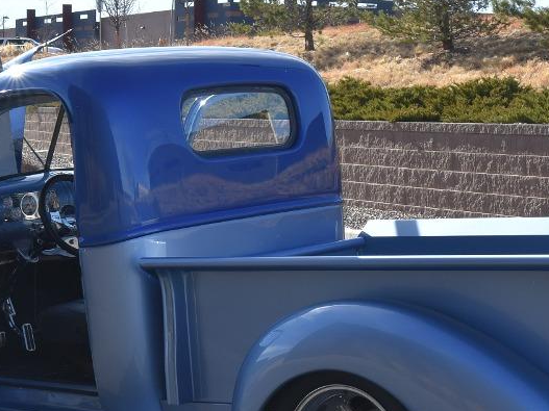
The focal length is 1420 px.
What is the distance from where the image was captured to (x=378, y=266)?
476 centimetres

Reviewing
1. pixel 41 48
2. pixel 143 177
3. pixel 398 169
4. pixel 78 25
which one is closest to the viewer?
pixel 143 177

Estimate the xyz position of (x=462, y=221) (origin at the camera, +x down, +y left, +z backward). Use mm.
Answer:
(73, -870, -6608)

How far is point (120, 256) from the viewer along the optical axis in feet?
18.1

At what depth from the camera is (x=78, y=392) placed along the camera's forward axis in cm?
584

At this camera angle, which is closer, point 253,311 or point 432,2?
point 253,311

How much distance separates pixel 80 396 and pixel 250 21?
40.9 meters

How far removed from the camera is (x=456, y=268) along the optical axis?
462 cm

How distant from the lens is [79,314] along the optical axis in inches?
238

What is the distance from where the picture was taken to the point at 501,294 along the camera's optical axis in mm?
4569

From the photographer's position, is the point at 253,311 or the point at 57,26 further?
the point at 57,26

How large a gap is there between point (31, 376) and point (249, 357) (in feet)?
4.83

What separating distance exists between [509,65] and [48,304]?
85.1 ft

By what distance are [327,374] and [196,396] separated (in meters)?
0.79

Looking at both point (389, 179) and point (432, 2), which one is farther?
point (432, 2)

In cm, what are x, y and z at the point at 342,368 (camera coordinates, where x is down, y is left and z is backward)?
(54, -22, -468)

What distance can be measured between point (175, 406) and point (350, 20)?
127 feet

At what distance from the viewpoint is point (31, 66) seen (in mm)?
6009

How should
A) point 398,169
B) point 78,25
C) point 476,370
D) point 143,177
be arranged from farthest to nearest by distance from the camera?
point 78,25 > point 398,169 > point 143,177 > point 476,370

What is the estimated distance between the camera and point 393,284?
4793mm

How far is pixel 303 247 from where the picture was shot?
635 cm

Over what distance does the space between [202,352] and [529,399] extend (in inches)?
55.7

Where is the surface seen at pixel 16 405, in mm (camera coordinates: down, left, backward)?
(856, 1106, -6064)
